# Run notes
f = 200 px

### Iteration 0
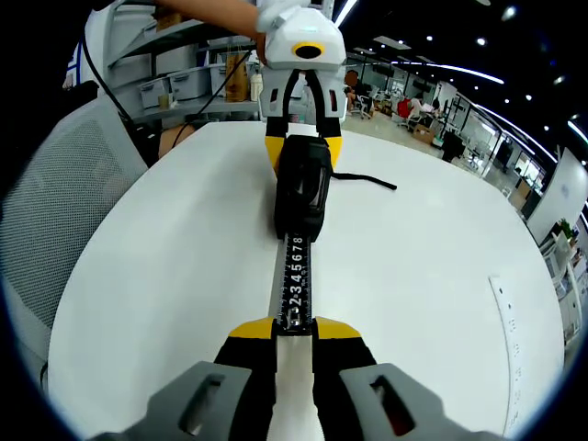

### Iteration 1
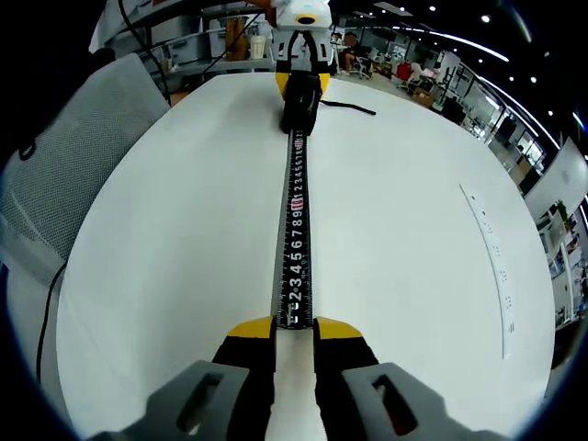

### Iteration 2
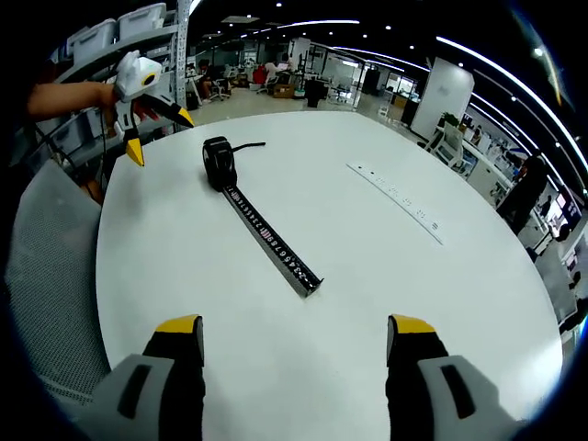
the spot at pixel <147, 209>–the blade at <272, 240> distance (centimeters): 24.4
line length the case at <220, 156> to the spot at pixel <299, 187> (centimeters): 15.8
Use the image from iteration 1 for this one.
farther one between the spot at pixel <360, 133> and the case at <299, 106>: spot at pixel <360, 133>
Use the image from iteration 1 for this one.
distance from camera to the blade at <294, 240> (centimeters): 15.4
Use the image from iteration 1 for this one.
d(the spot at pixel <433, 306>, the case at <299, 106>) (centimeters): 26.8
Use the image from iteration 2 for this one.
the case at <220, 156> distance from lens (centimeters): 29.1
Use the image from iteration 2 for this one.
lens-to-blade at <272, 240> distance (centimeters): 25.9
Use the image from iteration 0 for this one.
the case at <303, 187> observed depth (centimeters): 15.6
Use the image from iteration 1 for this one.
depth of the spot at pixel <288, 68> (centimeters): 22.6
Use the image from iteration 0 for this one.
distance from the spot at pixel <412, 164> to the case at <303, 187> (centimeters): 36.8
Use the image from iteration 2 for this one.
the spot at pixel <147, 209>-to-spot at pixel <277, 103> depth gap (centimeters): 326.7
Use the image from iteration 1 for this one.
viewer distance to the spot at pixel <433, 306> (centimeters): 13.7
